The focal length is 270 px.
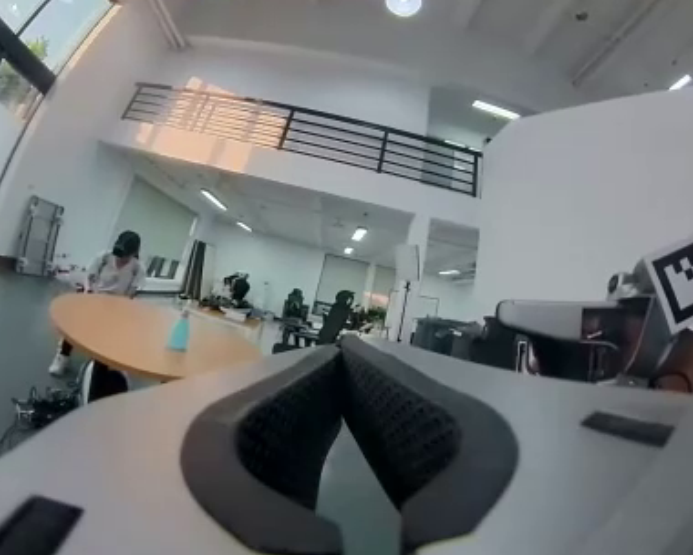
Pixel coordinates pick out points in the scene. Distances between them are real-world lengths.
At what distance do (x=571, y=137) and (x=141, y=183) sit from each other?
7.15 m

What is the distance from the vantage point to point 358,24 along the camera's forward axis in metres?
3.48

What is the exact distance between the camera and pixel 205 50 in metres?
3.54

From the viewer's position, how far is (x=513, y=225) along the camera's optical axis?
114.30 inches

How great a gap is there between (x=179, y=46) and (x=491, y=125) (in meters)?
6.72

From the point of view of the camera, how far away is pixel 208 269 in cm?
781.3

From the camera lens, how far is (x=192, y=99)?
11.392ft

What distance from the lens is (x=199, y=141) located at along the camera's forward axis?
327.8 cm

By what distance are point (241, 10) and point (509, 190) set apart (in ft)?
18.05

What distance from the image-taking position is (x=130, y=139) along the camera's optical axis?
3.19 meters

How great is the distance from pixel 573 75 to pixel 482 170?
12.599 feet

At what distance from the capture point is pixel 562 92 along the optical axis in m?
3.85

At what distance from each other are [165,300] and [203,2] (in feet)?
22.97

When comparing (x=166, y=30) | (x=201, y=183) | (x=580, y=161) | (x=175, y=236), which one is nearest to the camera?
(x=580, y=161)

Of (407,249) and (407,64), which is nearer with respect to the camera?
(407,249)

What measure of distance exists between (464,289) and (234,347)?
7790 mm

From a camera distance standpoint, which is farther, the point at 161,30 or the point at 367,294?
the point at 367,294

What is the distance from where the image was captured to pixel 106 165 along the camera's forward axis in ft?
11.63

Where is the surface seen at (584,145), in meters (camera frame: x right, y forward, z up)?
(2.246, 1.893, 1.087)

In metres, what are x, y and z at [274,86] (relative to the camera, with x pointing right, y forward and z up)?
(-1.179, 3.619, 3.010)

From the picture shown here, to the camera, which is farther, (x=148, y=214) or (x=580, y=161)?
(x=148, y=214)

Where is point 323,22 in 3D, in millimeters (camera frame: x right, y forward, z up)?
(-387, 3435, 4333)

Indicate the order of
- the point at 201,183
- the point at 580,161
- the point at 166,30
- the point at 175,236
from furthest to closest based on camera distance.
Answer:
the point at 175,236 → the point at 201,183 → the point at 166,30 → the point at 580,161
